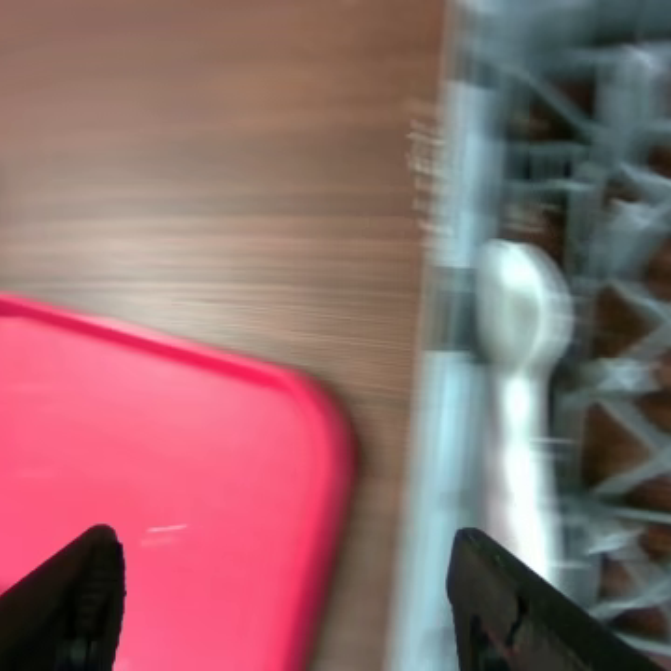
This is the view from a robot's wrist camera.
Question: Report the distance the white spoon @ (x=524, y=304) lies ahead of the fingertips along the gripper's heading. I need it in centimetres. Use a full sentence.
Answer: The forward distance from the fingertips along the gripper's pointing direction to the white spoon @ (x=524, y=304) is 15.3 cm.

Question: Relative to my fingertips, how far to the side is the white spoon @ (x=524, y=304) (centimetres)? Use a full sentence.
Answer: Relative to the jaws, the side-to-side position of the white spoon @ (x=524, y=304) is 9.5 cm right.

